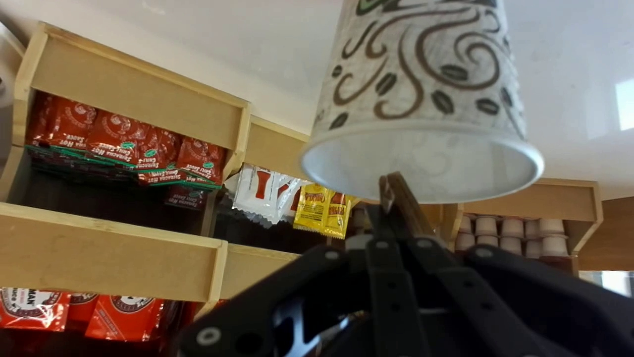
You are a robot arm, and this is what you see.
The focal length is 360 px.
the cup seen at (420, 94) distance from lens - 10.8 cm
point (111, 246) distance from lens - 26.0 cm
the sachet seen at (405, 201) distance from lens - 15.5 cm
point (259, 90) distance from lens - 31.7 cm
